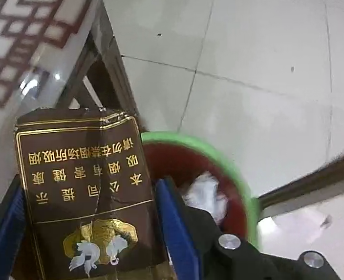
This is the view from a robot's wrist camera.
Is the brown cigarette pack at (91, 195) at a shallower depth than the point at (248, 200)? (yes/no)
yes

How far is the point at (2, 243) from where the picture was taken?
roughly 7.3 centimetres

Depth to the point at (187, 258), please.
roughly 8.4 centimetres

